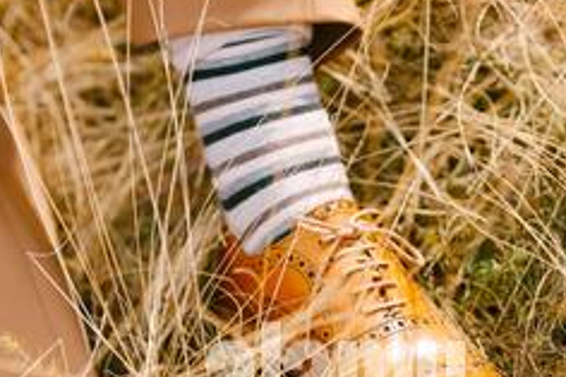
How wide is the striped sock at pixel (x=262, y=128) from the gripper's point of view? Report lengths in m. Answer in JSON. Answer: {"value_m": 0.08}
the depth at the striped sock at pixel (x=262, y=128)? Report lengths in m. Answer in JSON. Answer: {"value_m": 1.22}
